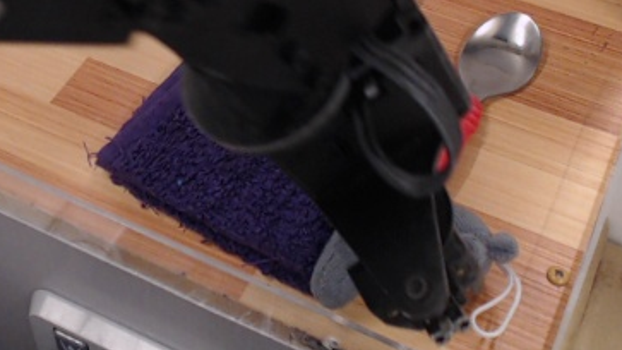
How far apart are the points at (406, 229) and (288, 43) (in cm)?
7.6
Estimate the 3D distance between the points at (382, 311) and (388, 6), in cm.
8.8
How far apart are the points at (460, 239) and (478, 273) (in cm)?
1.1
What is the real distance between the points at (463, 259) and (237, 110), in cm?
7.2
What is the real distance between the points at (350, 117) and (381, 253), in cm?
3.7
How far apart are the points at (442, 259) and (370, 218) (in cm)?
2.1
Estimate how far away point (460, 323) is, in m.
0.255
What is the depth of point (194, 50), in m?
0.180
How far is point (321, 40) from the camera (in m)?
0.202
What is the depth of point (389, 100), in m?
0.237
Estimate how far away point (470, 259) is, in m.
0.255
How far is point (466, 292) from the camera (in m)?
0.265
